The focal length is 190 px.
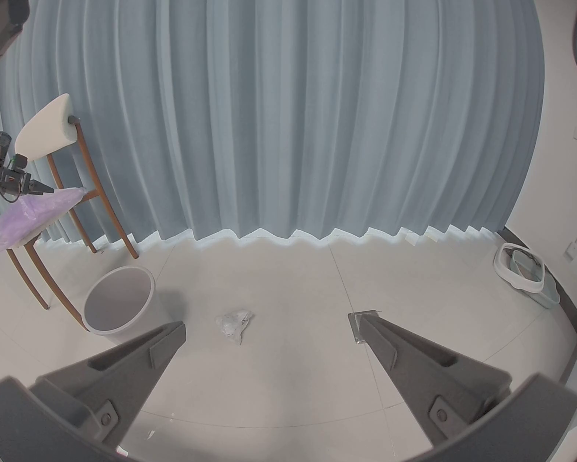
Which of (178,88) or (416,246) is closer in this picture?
(178,88)

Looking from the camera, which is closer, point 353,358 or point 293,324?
point 353,358

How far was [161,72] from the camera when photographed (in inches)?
18.70

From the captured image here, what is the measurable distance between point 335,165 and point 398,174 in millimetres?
306

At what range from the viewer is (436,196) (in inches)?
31.33

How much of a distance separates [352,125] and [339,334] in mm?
735

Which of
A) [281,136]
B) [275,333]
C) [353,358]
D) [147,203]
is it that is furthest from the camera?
[147,203]

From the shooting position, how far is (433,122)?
610 millimetres

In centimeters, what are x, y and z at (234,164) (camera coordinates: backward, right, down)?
(-69.3, -20.7, -25.7)

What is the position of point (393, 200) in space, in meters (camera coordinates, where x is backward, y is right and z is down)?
(-0.833, 0.492, -0.140)

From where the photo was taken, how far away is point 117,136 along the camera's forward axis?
574mm

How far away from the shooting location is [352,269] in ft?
2.556

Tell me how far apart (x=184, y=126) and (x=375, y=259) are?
37.71 inches

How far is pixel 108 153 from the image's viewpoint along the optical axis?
579 millimetres

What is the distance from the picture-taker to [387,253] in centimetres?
84.5

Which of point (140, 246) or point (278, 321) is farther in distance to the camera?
point (140, 246)

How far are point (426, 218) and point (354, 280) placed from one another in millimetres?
537

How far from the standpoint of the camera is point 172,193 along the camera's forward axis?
0.788 m

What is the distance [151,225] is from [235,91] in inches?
30.73

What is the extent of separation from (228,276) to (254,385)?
423 mm

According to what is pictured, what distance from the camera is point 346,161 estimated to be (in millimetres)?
736

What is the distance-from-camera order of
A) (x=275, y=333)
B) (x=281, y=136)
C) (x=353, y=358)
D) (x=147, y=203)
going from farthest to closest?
(x=147, y=203)
(x=281, y=136)
(x=275, y=333)
(x=353, y=358)

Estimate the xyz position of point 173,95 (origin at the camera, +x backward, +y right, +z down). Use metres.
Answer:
(-0.501, -0.389, -0.466)
